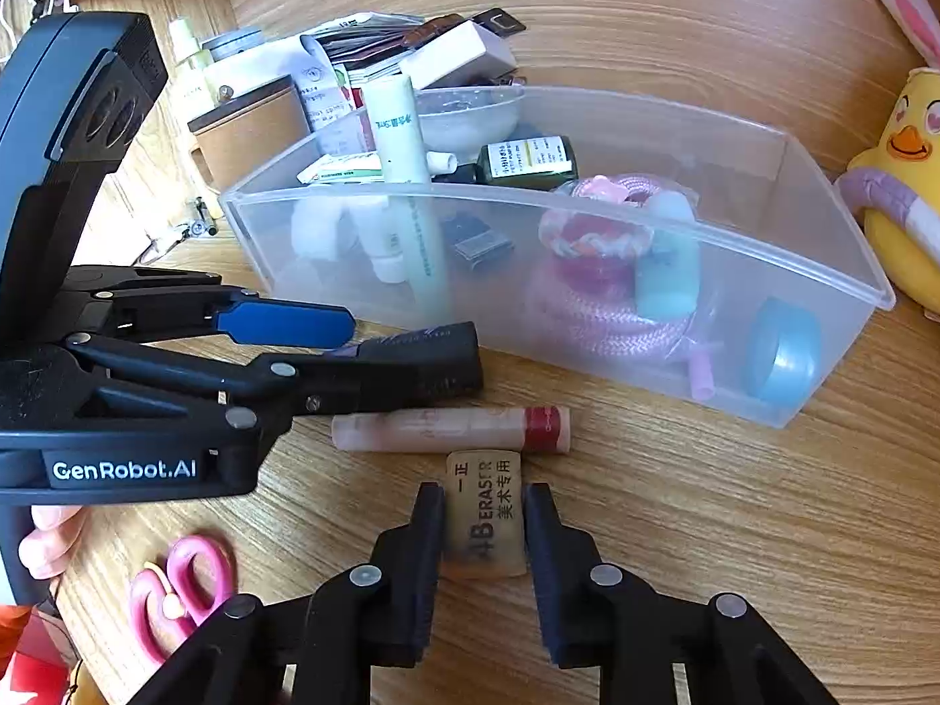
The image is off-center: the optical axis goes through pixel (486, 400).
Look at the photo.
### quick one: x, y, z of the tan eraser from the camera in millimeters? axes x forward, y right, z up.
(119, 2, -35)

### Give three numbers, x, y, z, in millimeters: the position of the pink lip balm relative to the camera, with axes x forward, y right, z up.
(135, -10, -11)

